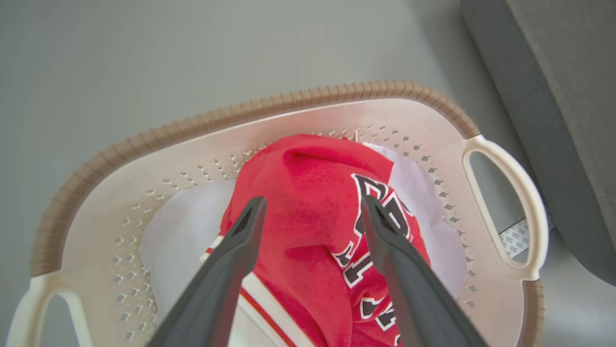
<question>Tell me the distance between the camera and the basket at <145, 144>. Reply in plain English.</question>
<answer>Looks like 14.5 centimeters.</answer>
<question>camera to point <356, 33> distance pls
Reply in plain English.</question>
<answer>The camera is 37.0 centimeters from point <356, 33>.</answer>
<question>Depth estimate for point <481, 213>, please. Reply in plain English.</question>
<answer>18.8 centimeters or so.</answer>
